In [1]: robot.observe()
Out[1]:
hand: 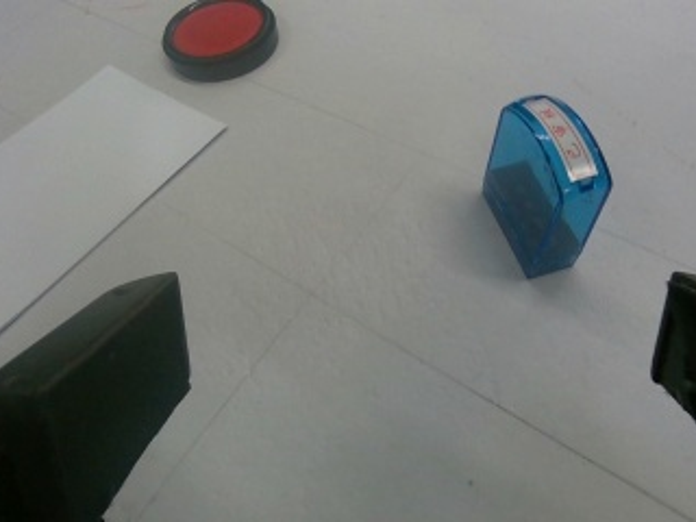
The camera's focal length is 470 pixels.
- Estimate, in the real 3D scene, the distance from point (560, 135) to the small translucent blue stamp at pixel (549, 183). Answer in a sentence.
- The 3D distance between point (560, 135) and the small translucent blue stamp at pixel (549, 183) comes to 1.7 cm.
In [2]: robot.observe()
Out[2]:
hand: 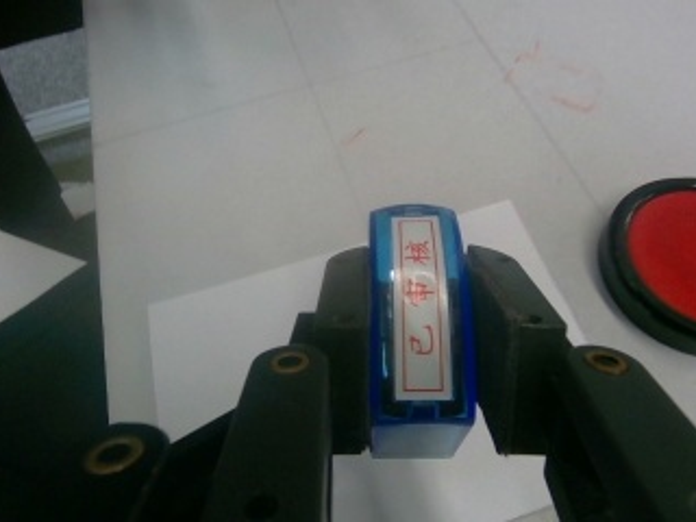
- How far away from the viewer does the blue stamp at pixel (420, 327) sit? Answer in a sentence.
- Relative to the camera, the blue stamp at pixel (420, 327) sits at a depth of 8.5 cm.
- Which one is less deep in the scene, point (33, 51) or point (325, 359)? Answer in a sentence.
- Between point (325, 359) and point (33, 51), the nearer to the camera turns out to be point (325, 359).
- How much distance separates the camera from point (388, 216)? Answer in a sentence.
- In this image, the depth of point (388, 216) is roughly 9.6 cm.
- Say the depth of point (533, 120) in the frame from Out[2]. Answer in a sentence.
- The camera sees point (533, 120) in the frame from Out[2] at a depth of 21.2 cm.
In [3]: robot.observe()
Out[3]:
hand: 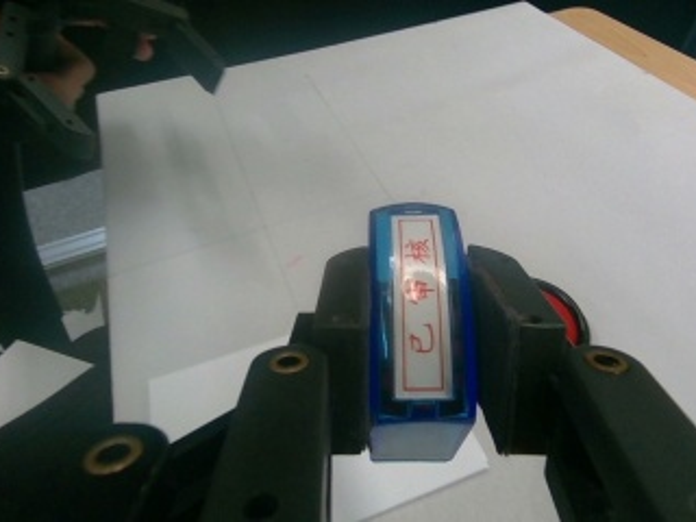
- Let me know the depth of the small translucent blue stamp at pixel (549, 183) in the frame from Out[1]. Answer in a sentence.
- In camera coordinates, the small translucent blue stamp at pixel (549, 183) in the frame from Out[1] has a depth of 15.3 cm.
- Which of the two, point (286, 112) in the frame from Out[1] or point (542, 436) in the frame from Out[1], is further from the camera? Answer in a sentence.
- Between point (286, 112) in the frame from Out[1] and point (542, 436) in the frame from Out[1], the greater distance from the camera belongs to point (286, 112) in the frame from Out[1].
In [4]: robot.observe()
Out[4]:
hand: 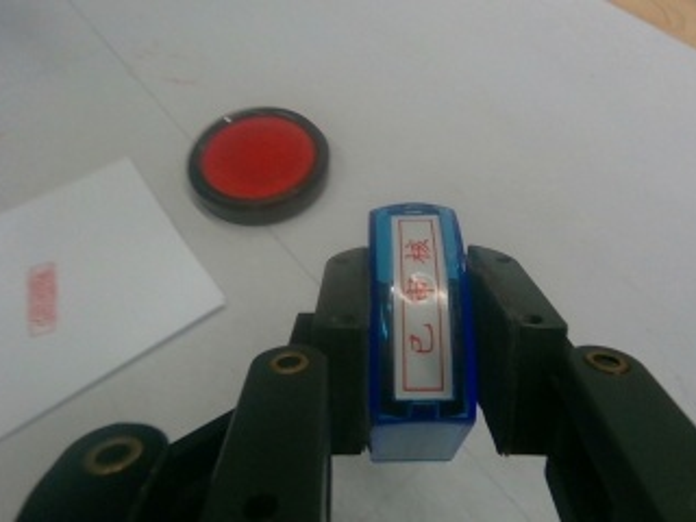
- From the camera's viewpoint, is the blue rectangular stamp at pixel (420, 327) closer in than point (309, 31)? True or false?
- True
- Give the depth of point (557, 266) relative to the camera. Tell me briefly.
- Along the camera's viewing axis, point (557, 266) is 21.2 cm out.
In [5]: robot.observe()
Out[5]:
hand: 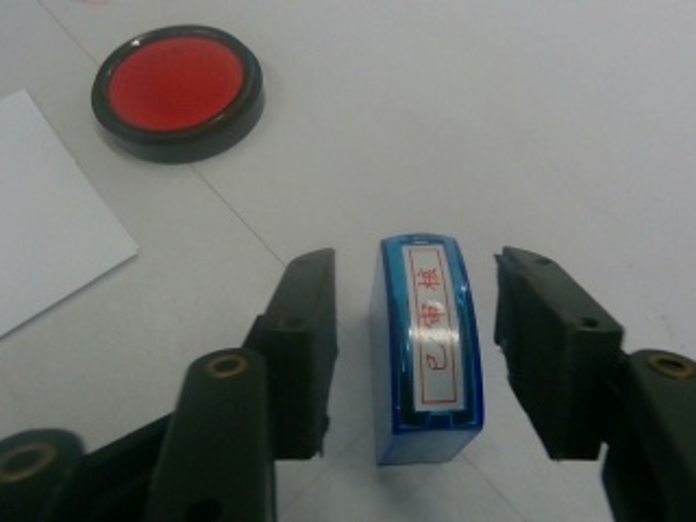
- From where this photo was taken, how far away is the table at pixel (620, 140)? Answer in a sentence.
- The estimated depth of the table at pixel (620, 140) from the camera is 19.8 cm.
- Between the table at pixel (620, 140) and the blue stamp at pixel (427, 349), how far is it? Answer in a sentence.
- The actual distance between the blue stamp at pixel (427, 349) and the table at pixel (620, 140) is close to 15.9 cm.
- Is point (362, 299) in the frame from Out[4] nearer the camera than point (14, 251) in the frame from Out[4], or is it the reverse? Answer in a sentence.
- Comparing point (362, 299) in the frame from Out[4] with point (14, 251) in the frame from Out[4], the nearer to the camera is point (362, 299) in the frame from Out[4].
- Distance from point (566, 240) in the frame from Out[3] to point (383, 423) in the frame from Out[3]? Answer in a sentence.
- The Euclidean distance from point (383, 423) in the frame from Out[3] to point (566, 240) in the frame from Out[3] measures 26.5 cm.
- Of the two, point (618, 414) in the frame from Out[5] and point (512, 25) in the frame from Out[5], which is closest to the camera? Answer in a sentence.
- For point (618, 414) in the frame from Out[5] versus point (512, 25) in the frame from Out[5], closer to the camera is point (618, 414) in the frame from Out[5].
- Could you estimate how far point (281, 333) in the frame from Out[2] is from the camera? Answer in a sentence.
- Point (281, 333) in the frame from Out[2] is at a depth of 17.5 cm.
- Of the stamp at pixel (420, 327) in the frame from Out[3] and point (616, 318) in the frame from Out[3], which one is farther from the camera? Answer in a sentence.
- In terms of distance to the camera, between point (616, 318) in the frame from Out[3] and the stamp at pixel (420, 327) in the frame from Out[3] the larger belongs to point (616, 318) in the frame from Out[3].
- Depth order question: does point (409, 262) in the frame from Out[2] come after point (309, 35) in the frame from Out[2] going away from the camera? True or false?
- False
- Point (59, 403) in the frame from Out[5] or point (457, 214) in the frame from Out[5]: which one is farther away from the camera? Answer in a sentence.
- Between point (59, 403) in the frame from Out[5] and point (457, 214) in the frame from Out[5], the object deeper in the scene is point (457, 214) in the frame from Out[5].
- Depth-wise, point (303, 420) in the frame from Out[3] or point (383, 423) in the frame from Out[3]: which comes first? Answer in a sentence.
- In the depth comparison of point (303, 420) in the frame from Out[3] and point (383, 423) in the frame from Out[3], the closer one is point (303, 420) in the frame from Out[3].
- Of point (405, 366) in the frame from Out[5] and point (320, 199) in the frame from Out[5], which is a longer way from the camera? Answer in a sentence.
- Of point (405, 366) in the frame from Out[5] and point (320, 199) in the frame from Out[5], the camera is farther from point (320, 199) in the frame from Out[5].
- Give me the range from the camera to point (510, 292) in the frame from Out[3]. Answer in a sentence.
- The z-distance from the camera to point (510, 292) in the frame from Out[3] is 8.1 cm.
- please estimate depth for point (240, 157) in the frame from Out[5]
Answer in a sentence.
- Seen from the camera, point (240, 157) in the frame from Out[5] lies at a depth of 19.6 cm.
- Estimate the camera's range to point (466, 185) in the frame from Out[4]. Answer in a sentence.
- The photo places point (466, 185) in the frame from Out[4] at a depth of 23.8 cm.
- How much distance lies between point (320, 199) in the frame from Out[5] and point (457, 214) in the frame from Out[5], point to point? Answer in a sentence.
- The distance of point (320, 199) in the frame from Out[5] from point (457, 214) in the frame from Out[5] is about 5.4 cm.
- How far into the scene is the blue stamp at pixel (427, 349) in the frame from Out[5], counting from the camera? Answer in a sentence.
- The depth of the blue stamp at pixel (427, 349) in the frame from Out[5] is 9.8 cm.
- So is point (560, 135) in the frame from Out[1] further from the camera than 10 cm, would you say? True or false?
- True
